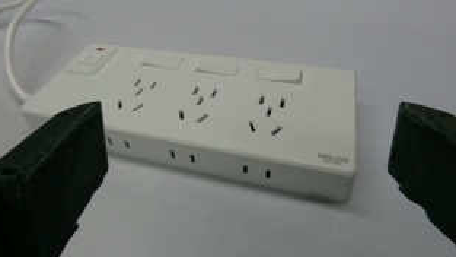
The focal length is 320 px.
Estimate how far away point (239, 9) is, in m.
0.344
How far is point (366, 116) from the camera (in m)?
0.211
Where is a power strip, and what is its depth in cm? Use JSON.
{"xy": [245, 120], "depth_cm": 18.4}
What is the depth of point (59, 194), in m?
0.070
